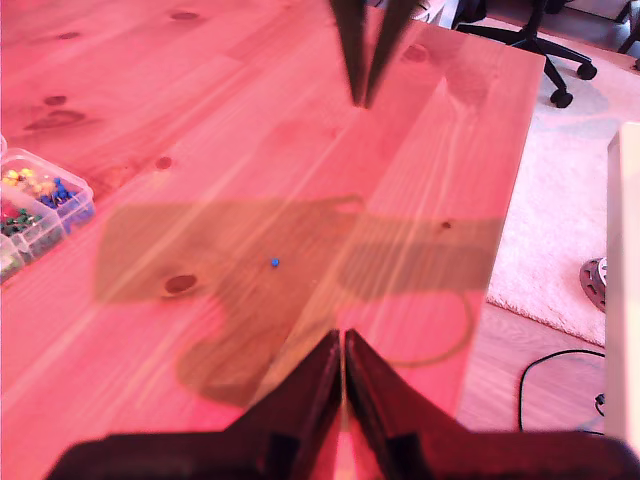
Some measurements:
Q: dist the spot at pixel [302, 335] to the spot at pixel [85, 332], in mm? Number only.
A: 102
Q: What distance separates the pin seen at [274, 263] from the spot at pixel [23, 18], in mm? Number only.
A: 370
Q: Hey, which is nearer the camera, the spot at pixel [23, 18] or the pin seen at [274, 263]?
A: pin seen at [274, 263]
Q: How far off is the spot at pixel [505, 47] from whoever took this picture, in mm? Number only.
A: 493
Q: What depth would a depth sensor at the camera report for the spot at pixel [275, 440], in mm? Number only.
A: 61
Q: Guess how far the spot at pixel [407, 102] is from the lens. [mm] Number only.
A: 390
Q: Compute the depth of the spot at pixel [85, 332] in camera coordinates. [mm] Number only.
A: 213
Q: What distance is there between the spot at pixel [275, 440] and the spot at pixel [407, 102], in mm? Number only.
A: 370
